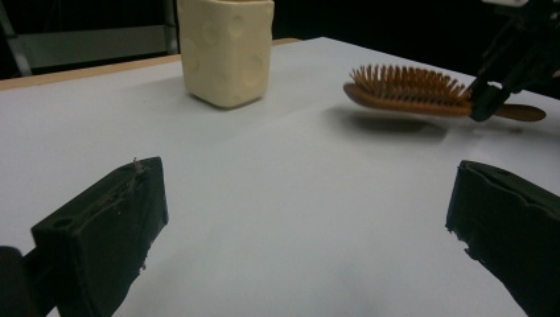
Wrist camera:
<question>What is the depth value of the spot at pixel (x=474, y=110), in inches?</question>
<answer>12 inches.</answer>
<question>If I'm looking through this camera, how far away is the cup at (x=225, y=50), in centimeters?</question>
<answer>28 centimeters.</answer>
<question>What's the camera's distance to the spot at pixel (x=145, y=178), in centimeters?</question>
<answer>8 centimeters.</answer>
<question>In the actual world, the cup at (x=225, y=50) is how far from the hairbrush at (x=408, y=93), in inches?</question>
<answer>7 inches.</answer>
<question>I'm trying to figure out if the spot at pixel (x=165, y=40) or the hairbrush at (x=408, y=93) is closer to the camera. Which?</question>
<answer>The hairbrush at (x=408, y=93).</answer>
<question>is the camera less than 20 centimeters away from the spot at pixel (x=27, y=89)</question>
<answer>No.</answer>
